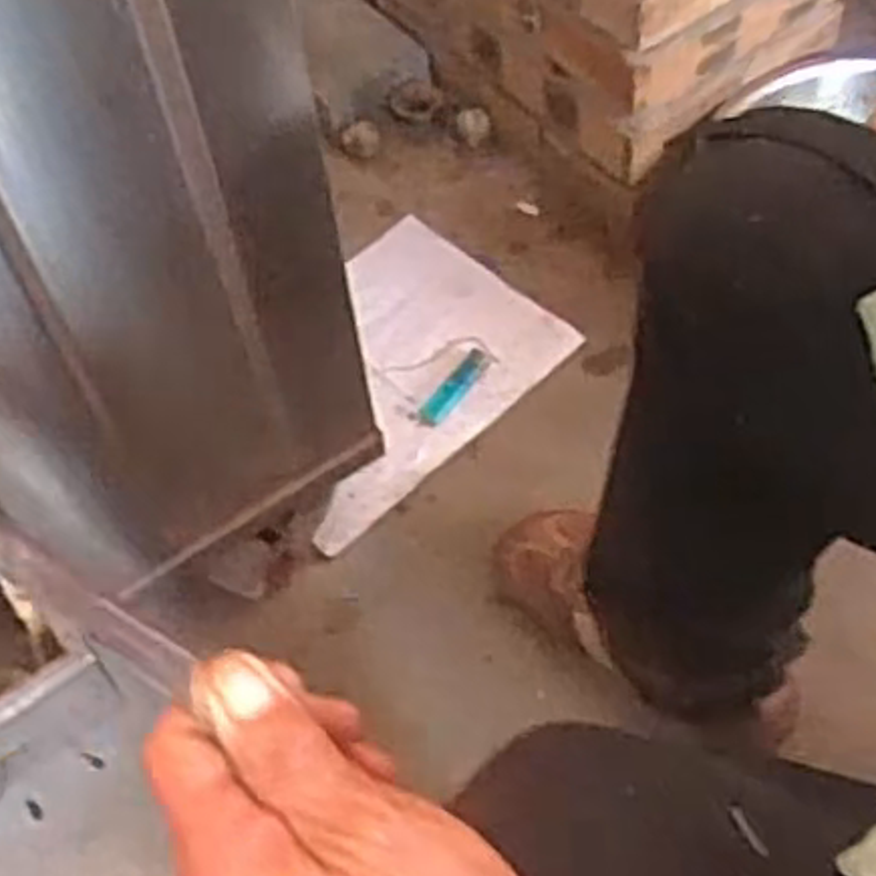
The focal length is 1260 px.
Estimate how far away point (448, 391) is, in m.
1.000
